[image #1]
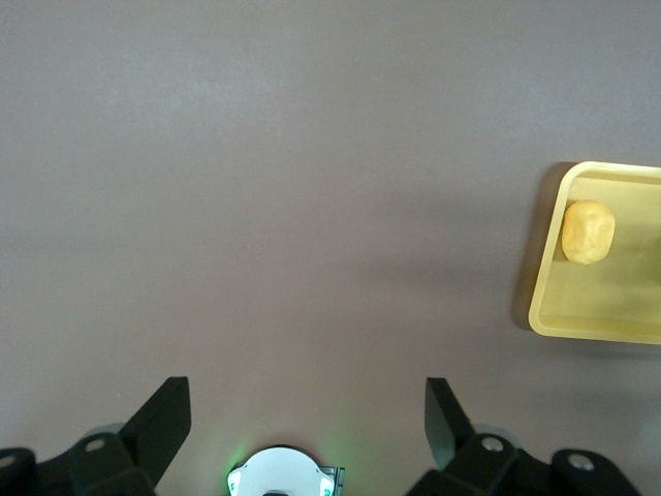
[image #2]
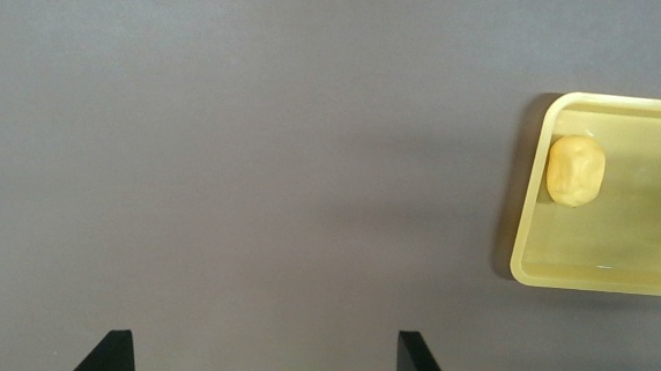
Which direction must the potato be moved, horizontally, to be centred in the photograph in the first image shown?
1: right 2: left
2
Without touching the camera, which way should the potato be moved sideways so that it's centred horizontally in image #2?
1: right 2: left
2
